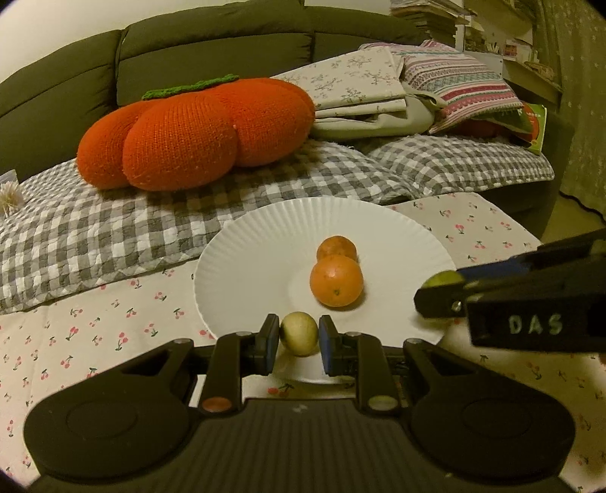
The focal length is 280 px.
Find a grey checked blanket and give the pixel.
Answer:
(114,228)

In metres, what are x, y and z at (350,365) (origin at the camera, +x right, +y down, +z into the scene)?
(0.019, 0.041, 0.100)

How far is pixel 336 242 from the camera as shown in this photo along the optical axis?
0.244m

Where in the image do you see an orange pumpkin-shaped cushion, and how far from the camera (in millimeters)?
[197,129], 251 millimeters

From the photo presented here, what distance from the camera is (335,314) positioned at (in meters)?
0.223

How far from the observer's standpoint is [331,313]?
0.224m

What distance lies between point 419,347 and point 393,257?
0.174m

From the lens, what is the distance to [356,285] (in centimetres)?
21.1

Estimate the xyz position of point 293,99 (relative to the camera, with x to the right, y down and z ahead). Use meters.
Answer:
(-0.007, -0.192, 0.313)

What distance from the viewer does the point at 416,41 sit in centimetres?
76.2

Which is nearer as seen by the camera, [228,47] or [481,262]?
[481,262]

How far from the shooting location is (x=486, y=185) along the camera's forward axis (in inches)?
16.45

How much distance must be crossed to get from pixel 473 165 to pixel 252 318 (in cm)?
46.2

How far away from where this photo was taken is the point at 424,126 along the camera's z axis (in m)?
0.480

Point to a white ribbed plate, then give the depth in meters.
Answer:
(250, 258), 0.252 meters

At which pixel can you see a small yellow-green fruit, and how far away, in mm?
(299, 334), 152 mm

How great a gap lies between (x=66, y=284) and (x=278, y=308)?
24.1 cm

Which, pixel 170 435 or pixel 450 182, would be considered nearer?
pixel 170 435

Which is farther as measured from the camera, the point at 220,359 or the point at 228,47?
the point at 228,47

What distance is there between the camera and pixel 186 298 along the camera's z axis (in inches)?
9.50

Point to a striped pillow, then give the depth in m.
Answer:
[466,87], 0.449 m

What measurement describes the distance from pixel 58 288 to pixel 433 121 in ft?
2.207

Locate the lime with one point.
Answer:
(443, 280)
